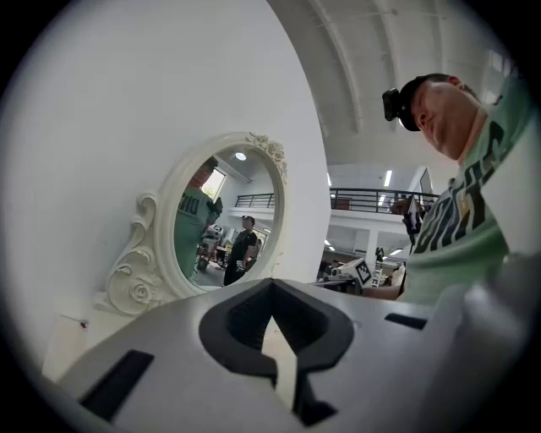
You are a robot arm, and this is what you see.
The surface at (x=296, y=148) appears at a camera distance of 750 millimeters.
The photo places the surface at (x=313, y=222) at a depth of 1126 millimeters.
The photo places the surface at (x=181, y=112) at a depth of 255 millimeters.
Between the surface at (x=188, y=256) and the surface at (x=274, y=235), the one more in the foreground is the surface at (x=188, y=256).
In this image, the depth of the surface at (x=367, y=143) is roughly 3679 millimeters.
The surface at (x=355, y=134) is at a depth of 3712 millimeters.
